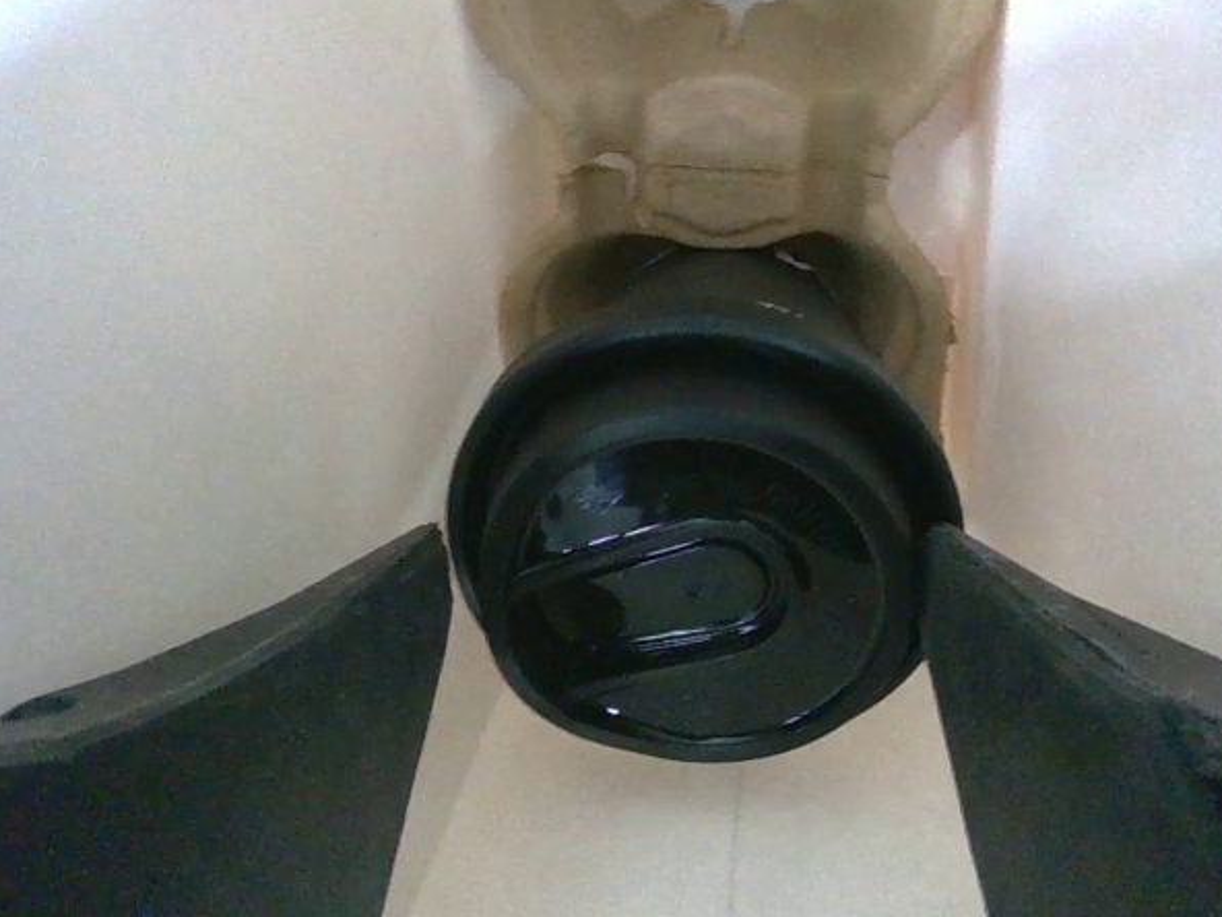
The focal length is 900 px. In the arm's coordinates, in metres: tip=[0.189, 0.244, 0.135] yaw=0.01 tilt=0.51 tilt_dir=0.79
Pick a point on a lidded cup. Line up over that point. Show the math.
Lidded cup: pixel (702, 608)
Spot straight below the gripper: (678, 541)
Error right in the picture ≈ 0.000 m
Error up in the picture ≈ -0.007 m
Picture right, in the arm's axes = (cos(yaw), sin(yaw)) = (cos(0.01), sin(0.01)) = (1.000, 0.010)
Picture up, in the arm's axes = (-sin(yaw), cos(yaw)) = (-0.010, 1.000)
Move = error right * picture right + error up * picture up = 0.000 * (1.000, 0.010) + (-0.007) * (-0.010, 1.000) = (0.000, -0.007) m
New position = tip + move = (0.189, 0.244) + (0.000, -0.007) = (0.189, 0.237) m
Distance to move = sqrt(0.000^2 + (-0.007)^2) = 0.007 m
Lined up before the move (within 0.02 m)? 0.007 < 0.02, so yes
